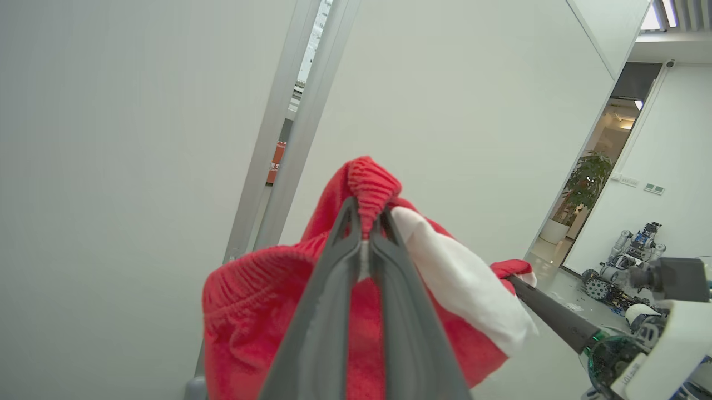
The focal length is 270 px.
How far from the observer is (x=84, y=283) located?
0.357 metres

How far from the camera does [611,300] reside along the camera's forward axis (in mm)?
2644

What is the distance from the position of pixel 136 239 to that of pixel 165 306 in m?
0.130

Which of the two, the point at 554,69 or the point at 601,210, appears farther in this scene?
the point at 601,210

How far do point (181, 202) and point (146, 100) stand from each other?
143 mm

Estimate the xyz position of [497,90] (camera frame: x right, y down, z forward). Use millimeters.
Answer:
(320, -232, 620)

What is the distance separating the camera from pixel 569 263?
331.3cm

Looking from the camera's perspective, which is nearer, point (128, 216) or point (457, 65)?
point (128, 216)

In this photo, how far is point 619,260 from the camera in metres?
2.777

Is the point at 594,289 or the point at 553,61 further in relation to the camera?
the point at 594,289

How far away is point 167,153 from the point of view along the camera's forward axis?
357 millimetres

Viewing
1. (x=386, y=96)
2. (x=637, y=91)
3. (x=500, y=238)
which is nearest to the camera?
(x=386, y=96)

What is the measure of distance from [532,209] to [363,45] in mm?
797

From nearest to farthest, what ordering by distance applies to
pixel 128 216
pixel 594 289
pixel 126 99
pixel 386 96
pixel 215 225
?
pixel 126 99 → pixel 128 216 → pixel 215 225 → pixel 386 96 → pixel 594 289

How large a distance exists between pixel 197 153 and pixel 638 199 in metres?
4.152

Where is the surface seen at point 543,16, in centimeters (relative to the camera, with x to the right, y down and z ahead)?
(42.6, -40.2, 60.6)

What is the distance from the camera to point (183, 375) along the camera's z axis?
485 millimetres

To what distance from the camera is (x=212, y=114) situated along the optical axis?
367mm

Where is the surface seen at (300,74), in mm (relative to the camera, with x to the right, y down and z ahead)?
(-86, -175, 407)

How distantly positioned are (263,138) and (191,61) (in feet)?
0.433

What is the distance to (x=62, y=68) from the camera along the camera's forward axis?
0.277 meters

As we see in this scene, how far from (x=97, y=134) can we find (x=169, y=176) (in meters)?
0.091

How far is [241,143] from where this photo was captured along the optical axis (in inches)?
15.75
